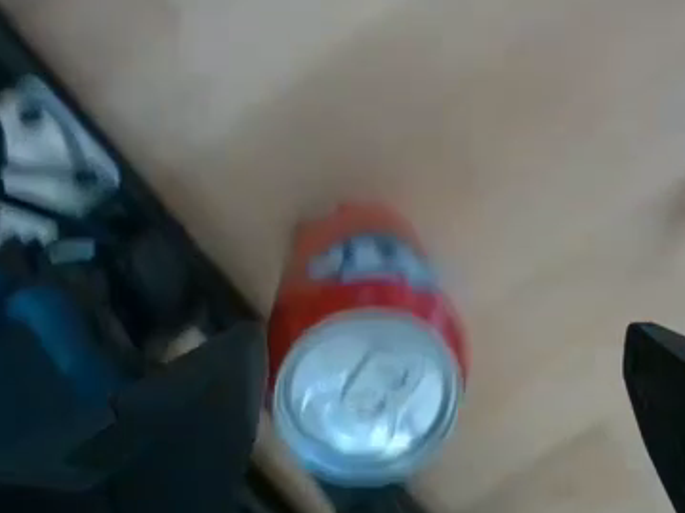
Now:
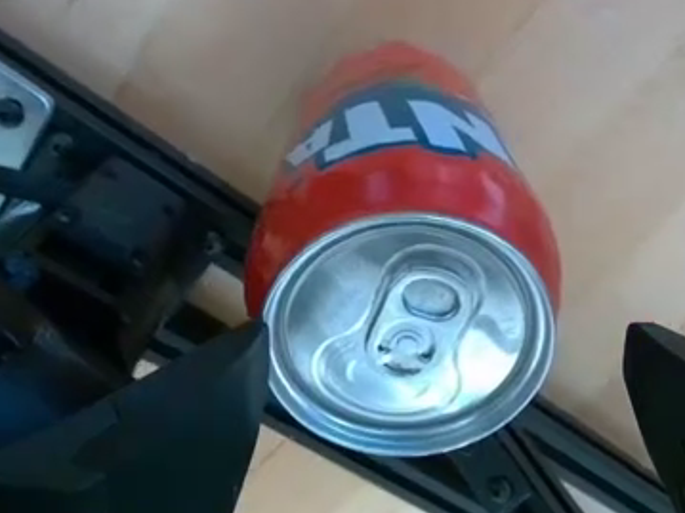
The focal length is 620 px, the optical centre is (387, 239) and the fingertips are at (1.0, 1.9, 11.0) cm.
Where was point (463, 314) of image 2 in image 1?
[407, 386]
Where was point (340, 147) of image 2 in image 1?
[348, 268]
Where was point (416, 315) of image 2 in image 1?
[377, 383]
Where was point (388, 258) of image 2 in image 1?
[366, 345]
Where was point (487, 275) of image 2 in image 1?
[426, 365]
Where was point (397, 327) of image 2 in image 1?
[363, 388]
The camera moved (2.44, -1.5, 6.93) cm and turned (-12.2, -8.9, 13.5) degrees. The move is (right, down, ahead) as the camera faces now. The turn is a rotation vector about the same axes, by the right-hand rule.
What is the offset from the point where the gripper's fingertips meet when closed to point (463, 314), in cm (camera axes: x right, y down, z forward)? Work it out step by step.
In image 1: (407, 386)
Lens distortion: small
Without the rotation = (407, 386) rotated by (12.2, 8.9, -13.5) degrees = (521, 234)
Parallax in y = 234 − 314 = -80 px
Pixels from centre = 234 − 239 = -5 px
Depth = (focal length × move down − pixels from centre × move ahead) / parallax = (620 × (-1.5) − (-5) × 6.93) / (-80) = (-930 − (-34.65)) / (-80) = -895.35 / (-80) = 11.2 cm
Right of the camera = (x − centre x) × depth / focal length = (463 − 387) × 11.2 / 620 = 1.4 cm
Down from the camera = (y − centre y) × depth / focal length = (314 − 239) × 11.2 / 620 = 1.4 cm
From the fingertips = (right, down, depth) − fingertips = (1.4, 1.4, 11.2) − (1.0, 1.9, 11.0) = (0.4, -0.5, 0.2) cm
If I closed now, would that point be between the fingertips? yes
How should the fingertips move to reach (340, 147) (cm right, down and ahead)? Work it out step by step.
In image 1: (348, 268)
Lens distortion: small
Without the rotation = (348, 268) rotated by (12.2, 8.9, -13.5) degrees = (436, 133)
Parallax in x = 436 − 340 = 96 px
Pixels from centre = 436 − 387 = 49 px
Depth = (focal length × move right − pixels from centre × move ahead) / parallax = (620 × 2.44 − 49 × 6.93) / 96 = (1512.8 − 339.57) / 96 = 1173.23 / 96 = 12.2 cm
Right of the camera = (x − centre x) × depth / focal length = (340 − 387) × 12.2 / 620 = -0.9 cm
Down from the camera = (y − centre y) × depth / focal length = (147 − 239) × 12.2 / 620 = -1.8 cm
From the fingertips = (right, down, depth) − fingertips = (-0.9, -1.8, 12.2) − (1.0, 1.9, 11.0) = (-1.9, -3.7, 1.2) cm
If I closed now, would that point be between the fingertips? no
